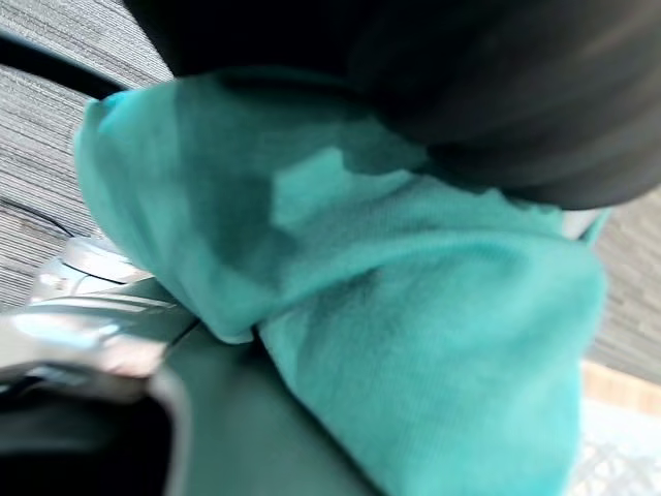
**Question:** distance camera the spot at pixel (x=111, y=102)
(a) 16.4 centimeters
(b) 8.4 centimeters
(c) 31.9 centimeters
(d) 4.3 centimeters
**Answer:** b

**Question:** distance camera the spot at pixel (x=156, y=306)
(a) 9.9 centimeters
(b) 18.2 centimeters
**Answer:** a

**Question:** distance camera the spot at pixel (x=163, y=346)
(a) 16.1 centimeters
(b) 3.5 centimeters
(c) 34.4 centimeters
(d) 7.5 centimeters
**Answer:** d

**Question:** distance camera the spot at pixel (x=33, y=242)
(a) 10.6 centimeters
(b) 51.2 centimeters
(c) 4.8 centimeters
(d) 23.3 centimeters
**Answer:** b

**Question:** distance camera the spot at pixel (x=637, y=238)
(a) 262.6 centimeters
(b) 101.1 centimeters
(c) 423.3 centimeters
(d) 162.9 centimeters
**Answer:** b

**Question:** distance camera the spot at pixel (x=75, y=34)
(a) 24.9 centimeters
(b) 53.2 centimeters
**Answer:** b

